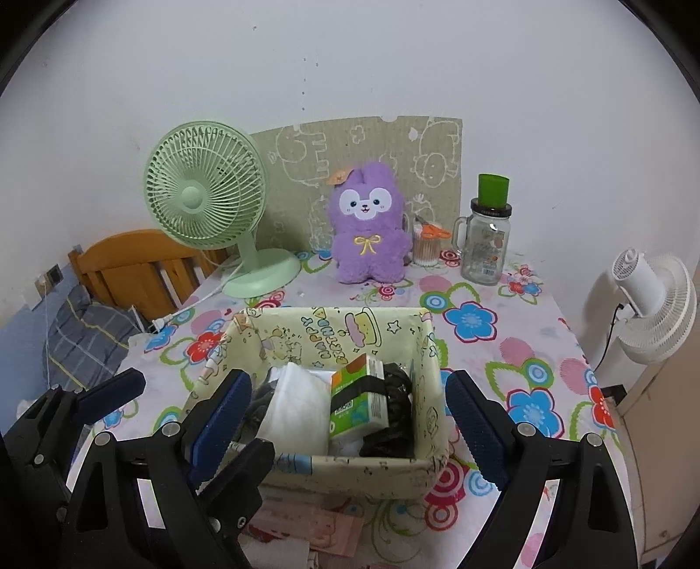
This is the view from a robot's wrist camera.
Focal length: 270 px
Between the green desk fan at pixel x=205, y=172 and the purple plush bunny at pixel x=365, y=210, the one that lies farther from the camera is the purple plush bunny.
Measured from the camera, the fabric storage box at pixel x=263, y=338 is 288 millimetres away.
In reality, the purple plush bunny at pixel x=365, y=210 is 120 millimetres wide.
The Euclidean distance from the green desk fan at pixel x=205, y=172 to the fabric storage box at pixel x=263, y=338 measures 244 millimetres.
